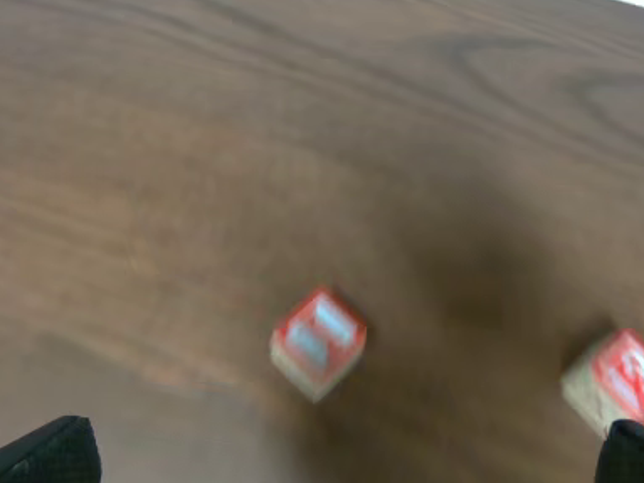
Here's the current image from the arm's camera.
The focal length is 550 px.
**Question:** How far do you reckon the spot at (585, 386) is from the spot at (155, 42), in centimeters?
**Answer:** Roughly 30.7cm in a straight line.

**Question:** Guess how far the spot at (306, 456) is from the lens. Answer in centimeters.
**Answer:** Approximately 23.5cm.

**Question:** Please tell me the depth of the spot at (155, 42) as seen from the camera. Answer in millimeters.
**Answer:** I'd estimate 342mm.

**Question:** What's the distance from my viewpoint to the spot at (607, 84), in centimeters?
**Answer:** 34.9cm or so.

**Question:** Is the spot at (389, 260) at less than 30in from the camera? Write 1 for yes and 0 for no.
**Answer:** 1

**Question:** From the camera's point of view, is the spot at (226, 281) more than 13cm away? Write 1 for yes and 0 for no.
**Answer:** 1

